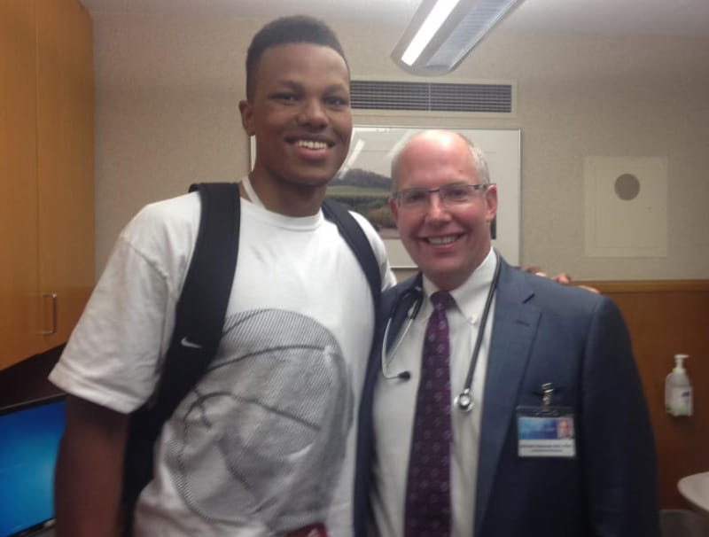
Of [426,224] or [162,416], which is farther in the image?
[426,224]

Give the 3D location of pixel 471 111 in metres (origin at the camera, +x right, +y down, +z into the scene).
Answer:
(0.54, -0.72, 2.81)

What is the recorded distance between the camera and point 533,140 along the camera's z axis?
9.38 ft

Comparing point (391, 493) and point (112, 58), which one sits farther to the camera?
point (112, 58)

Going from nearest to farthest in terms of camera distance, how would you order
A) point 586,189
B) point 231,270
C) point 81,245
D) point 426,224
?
1. point 231,270
2. point 426,224
3. point 81,245
4. point 586,189

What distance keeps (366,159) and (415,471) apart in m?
1.72

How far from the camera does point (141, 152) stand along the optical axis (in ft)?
8.75

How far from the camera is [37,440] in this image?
2.08 meters

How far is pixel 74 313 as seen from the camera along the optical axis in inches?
90.9

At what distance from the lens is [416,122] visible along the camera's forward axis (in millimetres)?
2781

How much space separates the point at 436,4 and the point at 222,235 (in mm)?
1049

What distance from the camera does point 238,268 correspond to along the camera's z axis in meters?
1.21

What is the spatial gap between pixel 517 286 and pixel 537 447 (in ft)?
1.19

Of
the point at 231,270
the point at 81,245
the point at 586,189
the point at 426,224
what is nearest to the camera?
the point at 231,270

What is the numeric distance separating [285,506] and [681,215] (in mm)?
2575

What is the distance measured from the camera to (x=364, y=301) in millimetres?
1401

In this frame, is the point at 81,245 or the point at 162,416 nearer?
the point at 162,416

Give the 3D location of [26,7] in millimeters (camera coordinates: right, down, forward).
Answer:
(-1019, -810, 1906)

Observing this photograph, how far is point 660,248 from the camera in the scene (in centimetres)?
296

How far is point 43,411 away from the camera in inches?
82.5

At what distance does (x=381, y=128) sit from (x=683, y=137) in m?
1.48

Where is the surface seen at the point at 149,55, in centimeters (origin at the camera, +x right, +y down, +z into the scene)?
(-89, -92, 265)

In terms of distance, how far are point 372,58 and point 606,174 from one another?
1230mm
